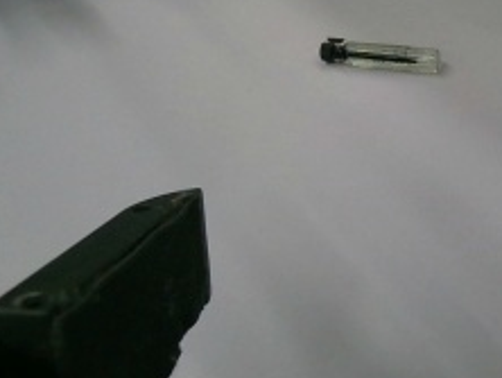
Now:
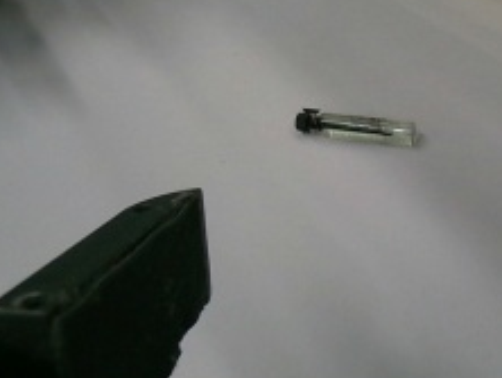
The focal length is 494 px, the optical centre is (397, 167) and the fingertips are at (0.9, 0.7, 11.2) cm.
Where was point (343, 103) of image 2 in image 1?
[364, 33]
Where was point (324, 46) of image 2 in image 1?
out of view
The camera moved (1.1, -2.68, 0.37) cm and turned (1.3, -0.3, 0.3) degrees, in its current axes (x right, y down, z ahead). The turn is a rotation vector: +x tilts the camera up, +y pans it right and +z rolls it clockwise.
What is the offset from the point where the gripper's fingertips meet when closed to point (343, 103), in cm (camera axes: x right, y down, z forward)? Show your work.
Match in image 1: (364, 33)
Lens distortion: small
Without the rotation = (364, 33) rotated by (-1.3, 0.3, -0.3) degrees = (366, 45)
Parallax in y = 45 − 103 = -58 px
Pixels from centre = 45 − 167 = -122 px
Depth = (focal length × move down − pixels from centre × move ahead) ÷ parallax = (494 × (-2.68) − (-122) × 0.37) ÷ (-58) = (-1323.92 − (-45.14)) ÷ (-58) = -1278.78 ÷ (-58) = 22.0 cm
Right of the camera = (x − centre x) × depth ÷ focal length = (343 − 397) × 22.0 ÷ 494 = -2.4 cm
Down from the camera = (y − centre y) × depth ÷ focal length = (103 − 167) × 22.0 ÷ 494 = -2.9 cm
From the fingertips = (right, down, depth) − fingertips = (-2.4, -2.9, 22.0) − (0.9, 0.7, 11.2) = (-3.3, -3.6, 10.8) cm
Between the fingers? no
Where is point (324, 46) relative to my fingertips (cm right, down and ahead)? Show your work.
Match in image 1: out of view, so can't triangulate
Depth ≈ 25.9 cm
Right of the camera = (x − centre x) × depth ÷ focal length = (324 − 397) × 25.9 ÷ 494 = -3.8 cm
Down from the camera = (y − centre y) × depth ÷ focal length = (46 − 167) × 25.9 ÷ 494 = -6.3 cm
From the fingertips = (right, down, depth) − fingertips = (-3.8, -6.3, 25.9) − (0.9, 0.7, 11.2) = (-4.7, -7.0, 14.7) cm
Between the fingers? no
